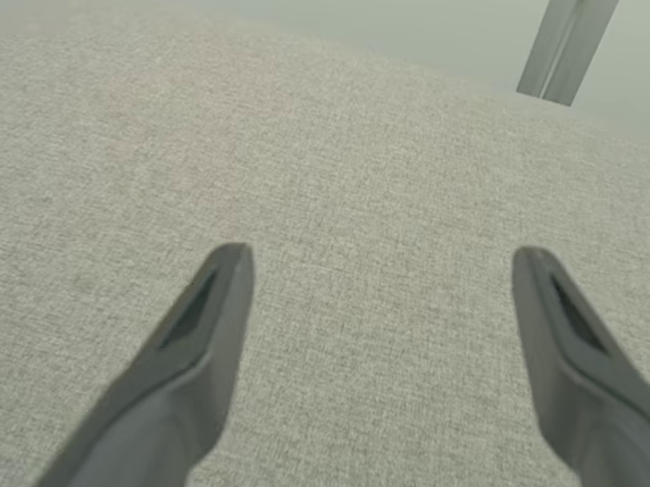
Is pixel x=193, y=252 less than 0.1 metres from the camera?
no
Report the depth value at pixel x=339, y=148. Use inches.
13.5 inches from the camera.
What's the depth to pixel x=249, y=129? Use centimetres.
34.3 centimetres or so.
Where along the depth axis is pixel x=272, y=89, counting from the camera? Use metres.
Its depth is about 0.389 metres.
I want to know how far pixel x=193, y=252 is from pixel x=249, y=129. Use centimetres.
I'd say 10.3 centimetres.
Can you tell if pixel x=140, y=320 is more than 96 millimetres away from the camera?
yes
